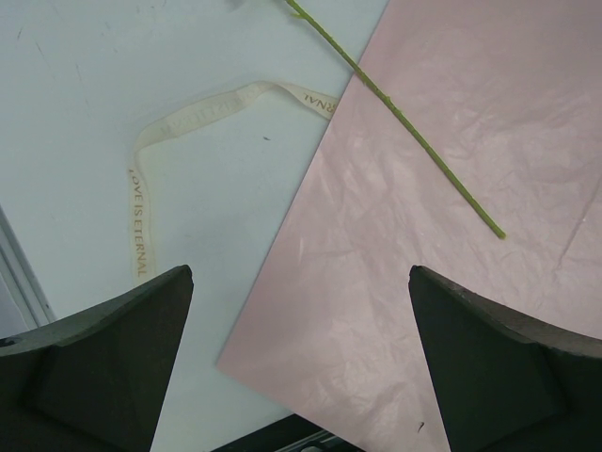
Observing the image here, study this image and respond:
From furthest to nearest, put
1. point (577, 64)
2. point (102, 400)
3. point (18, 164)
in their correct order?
point (18, 164) > point (577, 64) > point (102, 400)

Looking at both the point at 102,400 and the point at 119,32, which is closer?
the point at 102,400

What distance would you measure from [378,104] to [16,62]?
38.1 cm

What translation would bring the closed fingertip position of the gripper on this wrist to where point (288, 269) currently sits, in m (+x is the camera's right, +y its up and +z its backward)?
(-0.014, -0.022, -0.230)

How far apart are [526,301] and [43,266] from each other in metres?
0.507

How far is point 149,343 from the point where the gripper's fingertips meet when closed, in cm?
6.2

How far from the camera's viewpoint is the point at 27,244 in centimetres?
39.5

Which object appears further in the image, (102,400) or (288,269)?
(288,269)

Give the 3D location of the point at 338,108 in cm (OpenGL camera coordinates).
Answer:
(3.5, 12.3, -36.8)

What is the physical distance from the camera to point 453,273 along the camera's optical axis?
37.1cm

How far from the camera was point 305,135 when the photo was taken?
37.4 centimetres

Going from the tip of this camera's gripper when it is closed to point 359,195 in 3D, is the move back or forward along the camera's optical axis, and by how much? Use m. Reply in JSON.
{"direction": "forward", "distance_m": 0.223}

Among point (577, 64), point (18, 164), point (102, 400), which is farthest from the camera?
point (18, 164)

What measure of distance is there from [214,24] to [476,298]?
37.9cm

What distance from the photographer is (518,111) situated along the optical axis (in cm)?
36.1

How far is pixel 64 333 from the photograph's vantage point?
0.263ft

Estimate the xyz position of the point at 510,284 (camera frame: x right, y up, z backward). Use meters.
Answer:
(0.208, -0.053, -0.368)

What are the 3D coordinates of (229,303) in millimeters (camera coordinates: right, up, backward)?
(-76, -75, -385)

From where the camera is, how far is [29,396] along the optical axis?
62mm

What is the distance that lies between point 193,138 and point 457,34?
28.4 centimetres

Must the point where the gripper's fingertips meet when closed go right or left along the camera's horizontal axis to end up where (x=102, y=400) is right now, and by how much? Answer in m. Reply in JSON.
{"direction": "left", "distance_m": 0.045}

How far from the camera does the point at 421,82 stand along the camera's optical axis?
364mm

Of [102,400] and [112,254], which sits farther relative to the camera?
[112,254]

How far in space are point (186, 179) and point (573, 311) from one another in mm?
414

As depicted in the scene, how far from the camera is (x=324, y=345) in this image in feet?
1.241

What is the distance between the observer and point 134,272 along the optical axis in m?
0.389

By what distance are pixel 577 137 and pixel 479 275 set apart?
16.5cm
